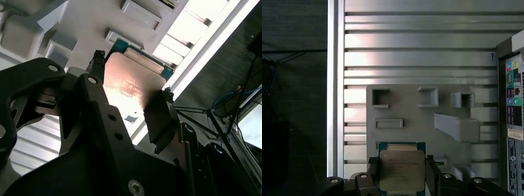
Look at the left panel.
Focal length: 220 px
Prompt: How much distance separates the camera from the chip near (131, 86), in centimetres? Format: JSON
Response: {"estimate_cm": 15}

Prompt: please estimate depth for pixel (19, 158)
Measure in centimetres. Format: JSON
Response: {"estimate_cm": 45}

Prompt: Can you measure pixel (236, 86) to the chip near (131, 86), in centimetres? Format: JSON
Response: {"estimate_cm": 140}

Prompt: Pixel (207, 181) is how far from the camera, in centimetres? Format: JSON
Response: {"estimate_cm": 8}

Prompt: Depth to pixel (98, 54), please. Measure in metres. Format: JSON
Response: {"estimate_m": 0.14}

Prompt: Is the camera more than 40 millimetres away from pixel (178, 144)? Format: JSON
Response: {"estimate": true}

